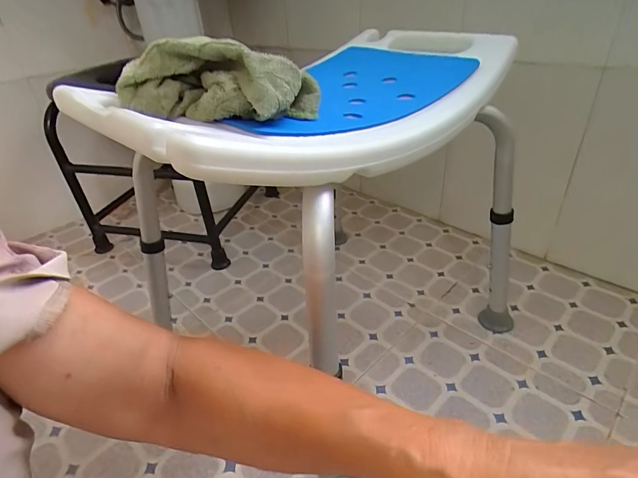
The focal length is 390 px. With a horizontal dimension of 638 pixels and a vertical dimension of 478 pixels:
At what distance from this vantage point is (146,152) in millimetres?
276

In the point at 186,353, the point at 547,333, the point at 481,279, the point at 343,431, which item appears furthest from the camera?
the point at 481,279

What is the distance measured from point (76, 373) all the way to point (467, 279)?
73.5 cm

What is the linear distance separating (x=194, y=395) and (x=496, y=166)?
48.3 centimetres

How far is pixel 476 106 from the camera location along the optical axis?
0.43 m

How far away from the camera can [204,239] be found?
84.2cm

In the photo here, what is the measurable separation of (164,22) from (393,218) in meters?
0.76

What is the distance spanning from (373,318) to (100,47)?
1.03 meters

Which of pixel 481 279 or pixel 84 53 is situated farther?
pixel 84 53

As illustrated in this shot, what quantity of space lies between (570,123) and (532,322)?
1.219 ft

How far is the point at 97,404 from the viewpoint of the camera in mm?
223

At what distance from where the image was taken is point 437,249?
89.2 centimetres

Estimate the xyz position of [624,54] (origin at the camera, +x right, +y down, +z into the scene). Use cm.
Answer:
(49.7, -30.1, 63.0)

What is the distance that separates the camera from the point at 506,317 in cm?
67.2

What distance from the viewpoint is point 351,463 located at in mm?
218

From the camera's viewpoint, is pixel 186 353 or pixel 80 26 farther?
pixel 80 26

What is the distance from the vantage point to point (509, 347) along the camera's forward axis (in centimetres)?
63.9

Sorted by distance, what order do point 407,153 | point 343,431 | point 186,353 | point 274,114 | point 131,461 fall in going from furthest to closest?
point 131,461
point 407,153
point 274,114
point 186,353
point 343,431

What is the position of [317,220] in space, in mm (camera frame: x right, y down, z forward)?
(-1, -15, 310)

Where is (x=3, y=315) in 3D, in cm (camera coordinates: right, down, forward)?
(-13.1, 3.2, 16.1)

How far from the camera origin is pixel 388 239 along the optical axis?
92.9 cm

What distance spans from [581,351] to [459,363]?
0.668ft
